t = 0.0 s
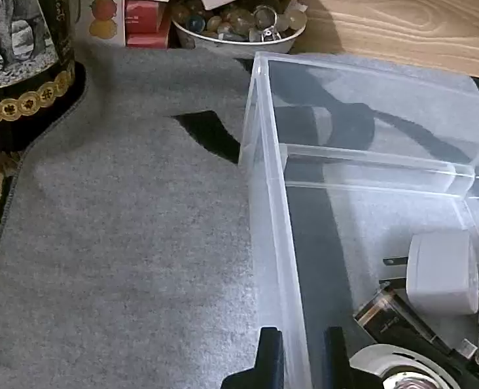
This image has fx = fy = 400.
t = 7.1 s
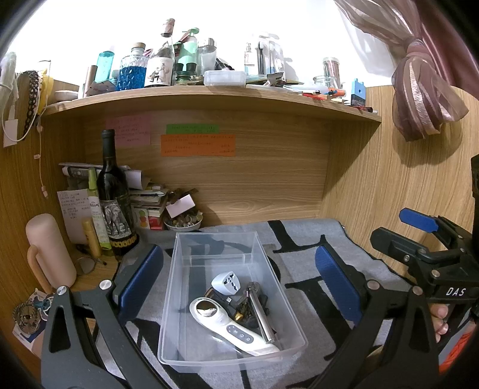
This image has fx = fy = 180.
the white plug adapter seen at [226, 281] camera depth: 0.28m
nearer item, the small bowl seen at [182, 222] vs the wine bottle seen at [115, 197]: the wine bottle
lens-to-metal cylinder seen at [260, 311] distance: 0.23m
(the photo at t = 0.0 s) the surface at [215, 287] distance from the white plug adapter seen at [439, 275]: 0.10m
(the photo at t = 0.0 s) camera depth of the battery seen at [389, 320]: 0.16m
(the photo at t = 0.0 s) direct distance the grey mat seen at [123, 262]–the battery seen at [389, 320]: 0.13m
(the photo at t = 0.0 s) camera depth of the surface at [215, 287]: 0.19m
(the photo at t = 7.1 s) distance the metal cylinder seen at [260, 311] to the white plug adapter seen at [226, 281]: 0.08m
